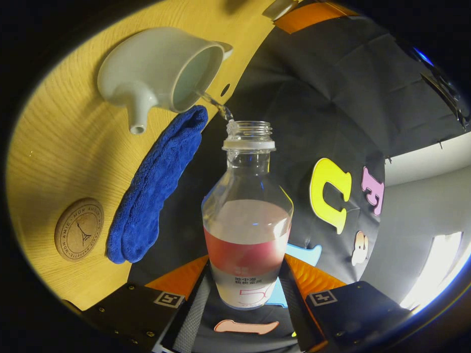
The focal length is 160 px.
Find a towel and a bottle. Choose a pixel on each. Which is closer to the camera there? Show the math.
Towel: pixel (133, 237), depth ≈ 19.3 cm
Bottle: pixel (246, 205), depth ≈ 8.1 cm
Depths: 8.1 < 19.3
Closer: bottle
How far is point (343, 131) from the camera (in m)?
0.642
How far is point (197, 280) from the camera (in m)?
0.087
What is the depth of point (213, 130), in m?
0.523
